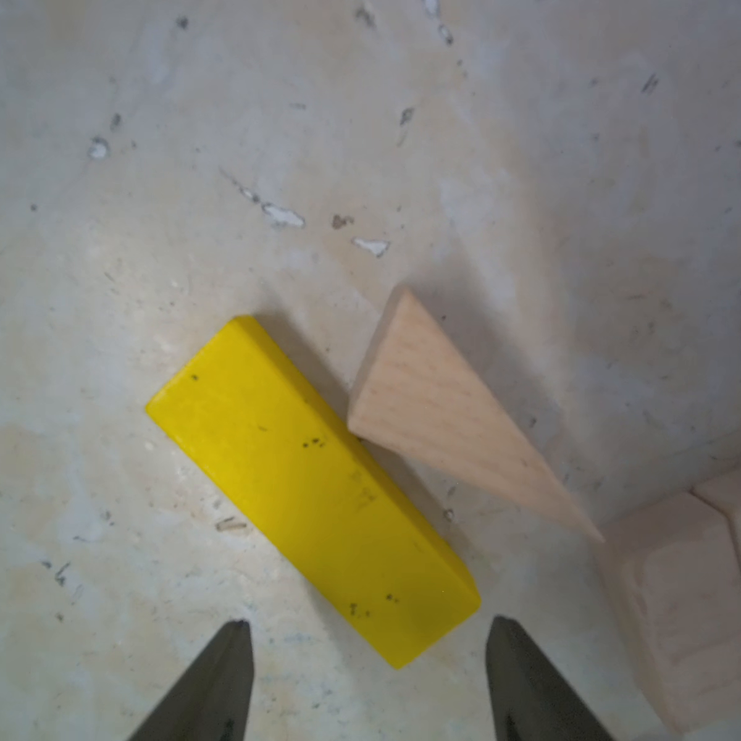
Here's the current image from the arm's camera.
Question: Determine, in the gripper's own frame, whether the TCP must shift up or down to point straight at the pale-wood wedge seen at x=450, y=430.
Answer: Up.

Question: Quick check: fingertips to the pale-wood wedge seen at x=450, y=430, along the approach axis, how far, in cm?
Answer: 0.6cm.

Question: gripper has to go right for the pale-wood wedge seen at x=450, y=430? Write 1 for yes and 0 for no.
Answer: 1

